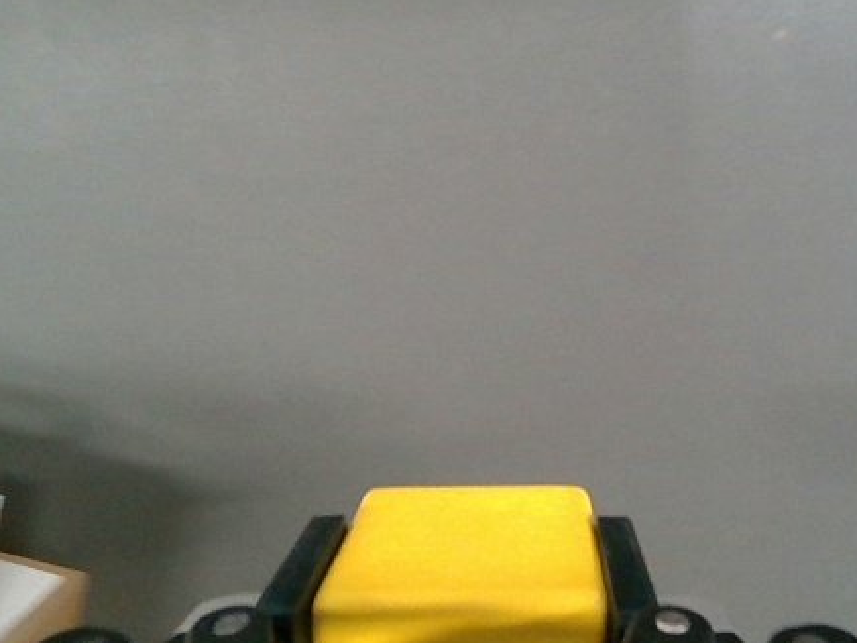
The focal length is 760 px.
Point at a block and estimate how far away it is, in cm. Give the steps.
Location: (462, 600)
Endpoints: (313, 626), (604, 626)
Size in pixels = 604 - 313 = 291 px
Real size: about 4.6 cm
Distance from the camera = focal length * real size / size in pixels = 760 * 4.6 / 291 = 12.0 cm
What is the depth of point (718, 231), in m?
0.538
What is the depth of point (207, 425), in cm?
56.4
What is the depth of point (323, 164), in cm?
52.8
